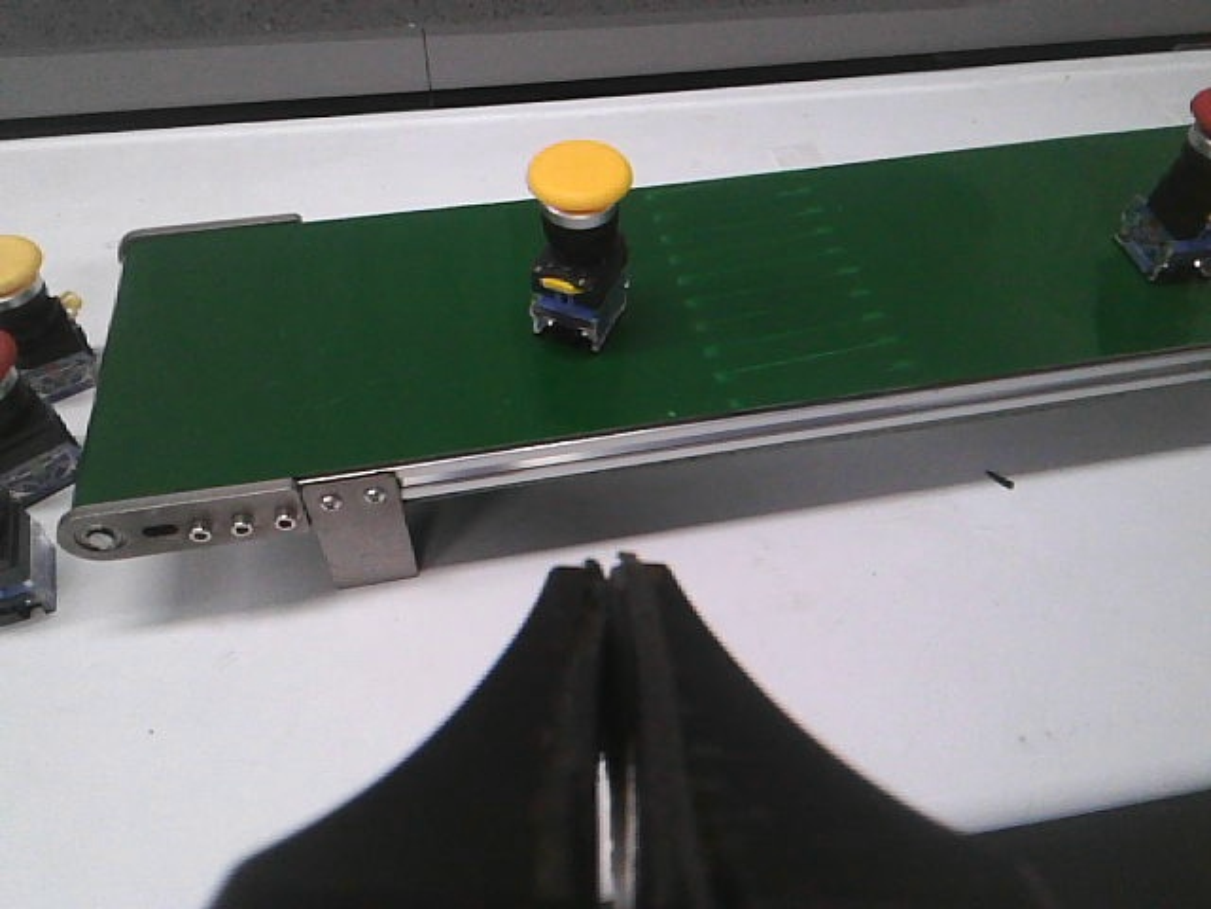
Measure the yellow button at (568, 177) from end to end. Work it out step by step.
Actual span ≈ 3.7 cm
Opposite edges: (528, 177), (632, 177)
Span in pixels = 632 - 528 = 104 px
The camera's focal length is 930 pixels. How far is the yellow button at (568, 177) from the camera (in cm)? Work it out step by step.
Depth = focal length · actual span / span in pixels = 930 · 3.7 / 104 = 33.1 cm
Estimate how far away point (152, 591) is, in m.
0.377
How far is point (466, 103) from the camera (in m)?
0.625
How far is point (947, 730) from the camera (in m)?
0.346
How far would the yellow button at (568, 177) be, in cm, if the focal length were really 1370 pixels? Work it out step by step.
Depth = focal length · actual span / span in pixels = 1370 · 3.7 / 104 = 48.7 cm
